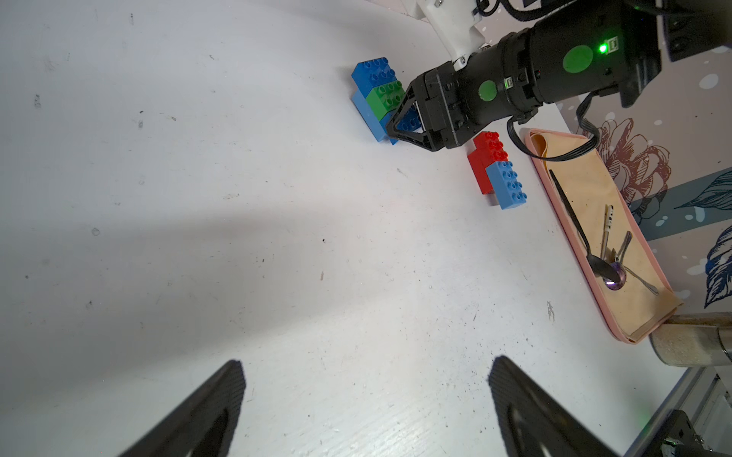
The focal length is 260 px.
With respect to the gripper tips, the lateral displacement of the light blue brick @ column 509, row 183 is 20 centimeters right.
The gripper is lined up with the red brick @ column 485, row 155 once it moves 18 centimeters right and 0 centimeters up.
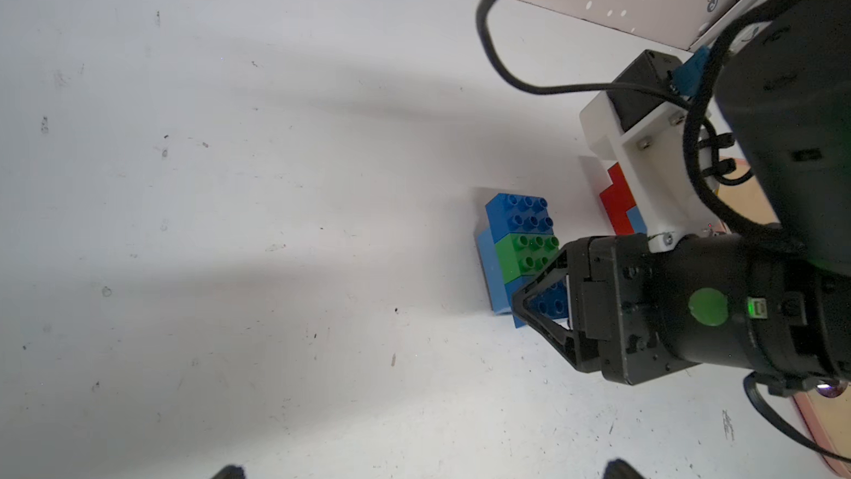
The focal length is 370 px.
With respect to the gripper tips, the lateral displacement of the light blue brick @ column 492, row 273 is 6 centimeters right.
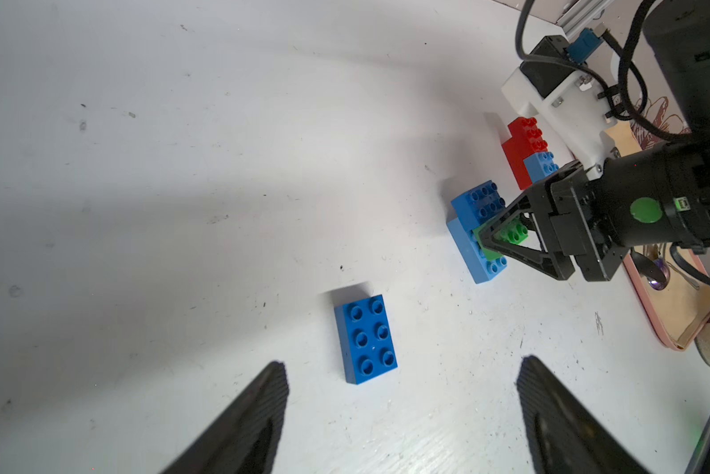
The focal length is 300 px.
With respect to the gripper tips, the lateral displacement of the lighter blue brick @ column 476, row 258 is 7 centimeters right.
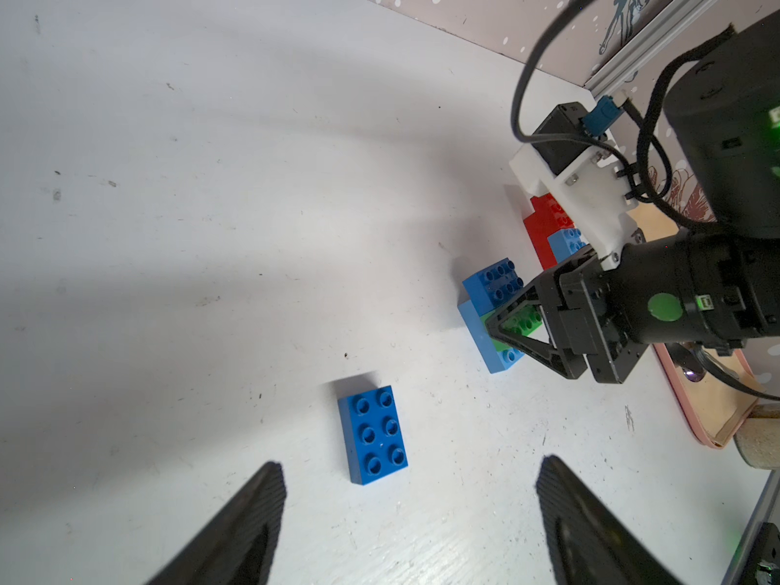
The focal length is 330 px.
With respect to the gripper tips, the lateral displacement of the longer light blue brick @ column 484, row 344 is 7 centimeters right.
